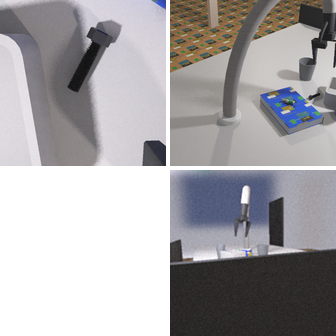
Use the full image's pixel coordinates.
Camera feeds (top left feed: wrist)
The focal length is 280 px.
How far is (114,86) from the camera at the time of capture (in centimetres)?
25.7

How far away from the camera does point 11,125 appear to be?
10.46 inches

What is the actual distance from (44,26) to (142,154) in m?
0.152

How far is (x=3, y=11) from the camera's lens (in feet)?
0.821

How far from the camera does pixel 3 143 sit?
0.884 ft

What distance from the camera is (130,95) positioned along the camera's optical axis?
257 millimetres

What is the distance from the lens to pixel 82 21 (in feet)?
0.814

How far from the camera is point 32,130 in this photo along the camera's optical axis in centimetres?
20.3

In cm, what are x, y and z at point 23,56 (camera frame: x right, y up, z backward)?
(-4.3, 1.9, -19.7)

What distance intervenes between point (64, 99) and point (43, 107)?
0.028 meters

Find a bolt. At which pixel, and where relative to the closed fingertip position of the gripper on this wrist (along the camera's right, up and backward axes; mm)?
[89,57], offset (21, 53, -131)

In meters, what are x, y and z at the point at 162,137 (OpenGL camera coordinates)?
(0.075, -0.051, -0.263)

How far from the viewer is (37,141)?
20.5 centimetres

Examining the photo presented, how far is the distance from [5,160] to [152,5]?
202mm

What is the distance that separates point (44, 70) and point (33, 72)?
1.53 inches
